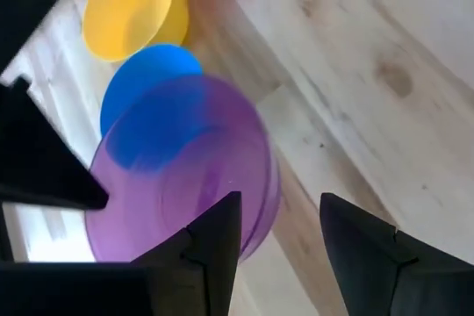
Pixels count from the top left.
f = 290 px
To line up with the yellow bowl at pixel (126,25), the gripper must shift left.
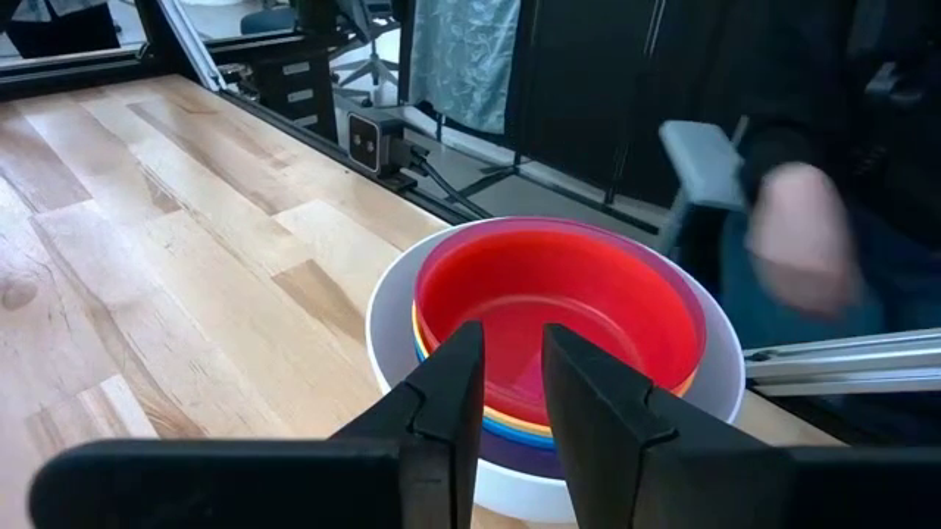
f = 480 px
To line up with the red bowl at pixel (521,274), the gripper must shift right.
